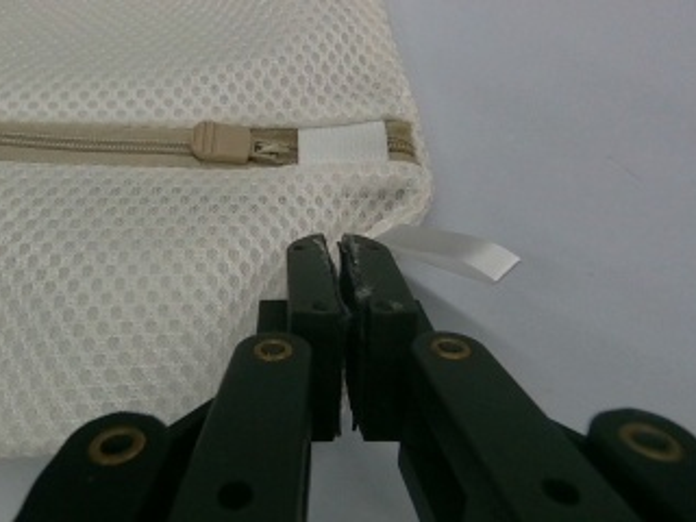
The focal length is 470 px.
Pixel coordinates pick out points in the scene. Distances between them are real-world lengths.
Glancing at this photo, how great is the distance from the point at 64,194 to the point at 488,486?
13.2 centimetres

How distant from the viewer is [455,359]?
0.071 meters

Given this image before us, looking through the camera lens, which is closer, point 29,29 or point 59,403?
point 59,403

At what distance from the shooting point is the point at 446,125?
0.167 metres

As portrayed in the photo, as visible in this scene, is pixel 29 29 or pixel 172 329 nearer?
pixel 172 329

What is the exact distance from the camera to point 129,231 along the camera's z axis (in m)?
0.120

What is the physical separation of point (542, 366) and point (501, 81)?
0.100m

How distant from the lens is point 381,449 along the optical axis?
0.129 m

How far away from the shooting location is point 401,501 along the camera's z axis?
124mm

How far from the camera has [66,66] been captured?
155 mm

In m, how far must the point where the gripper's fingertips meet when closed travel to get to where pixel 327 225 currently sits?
0.019

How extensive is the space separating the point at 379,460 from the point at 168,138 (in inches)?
4.39

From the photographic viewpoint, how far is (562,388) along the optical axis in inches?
5.28

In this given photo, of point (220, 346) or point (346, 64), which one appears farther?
point (346, 64)

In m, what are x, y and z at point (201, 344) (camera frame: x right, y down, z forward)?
(-0.033, 0.019, 0.103)

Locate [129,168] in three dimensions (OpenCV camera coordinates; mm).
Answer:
(-67, -28, 139)

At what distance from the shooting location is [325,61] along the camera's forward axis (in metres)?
0.154

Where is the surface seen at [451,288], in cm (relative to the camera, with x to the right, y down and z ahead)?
(2.8, 0.8, 13.5)

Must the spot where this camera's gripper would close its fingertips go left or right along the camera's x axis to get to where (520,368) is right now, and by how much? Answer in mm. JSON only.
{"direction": "right", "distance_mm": 49}

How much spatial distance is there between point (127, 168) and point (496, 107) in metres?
0.125

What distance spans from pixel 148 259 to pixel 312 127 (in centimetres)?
6.3

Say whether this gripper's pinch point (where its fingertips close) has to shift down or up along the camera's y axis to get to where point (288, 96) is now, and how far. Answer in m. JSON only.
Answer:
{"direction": "up", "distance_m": 0.058}

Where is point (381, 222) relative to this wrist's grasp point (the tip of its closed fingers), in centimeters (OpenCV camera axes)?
(1.0, -1.7, 1.6)

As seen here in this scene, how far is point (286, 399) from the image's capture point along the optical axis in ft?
0.199

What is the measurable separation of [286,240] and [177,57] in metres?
0.083
